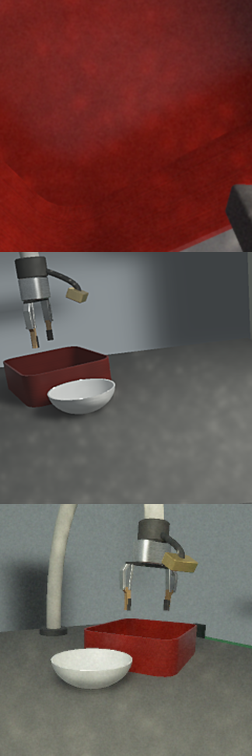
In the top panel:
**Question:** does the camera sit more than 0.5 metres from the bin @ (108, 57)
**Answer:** no

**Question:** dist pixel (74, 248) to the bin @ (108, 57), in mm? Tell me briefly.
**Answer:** The Euclidean distance from pixel (74, 248) to the bin @ (108, 57) measures 136 millimetres.

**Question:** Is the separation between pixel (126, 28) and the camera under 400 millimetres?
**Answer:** yes

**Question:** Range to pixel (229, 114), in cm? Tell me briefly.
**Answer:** From the viewpoint of this photo, pixel (229, 114) is 24.9 centimetres away.

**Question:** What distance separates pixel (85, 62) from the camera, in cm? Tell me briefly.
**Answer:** From the lens, pixel (85, 62) is about 21.4 centimetres away.

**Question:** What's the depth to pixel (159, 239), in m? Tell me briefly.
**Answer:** The camera is separated from pixel (159, 239) by 0.223 metres.

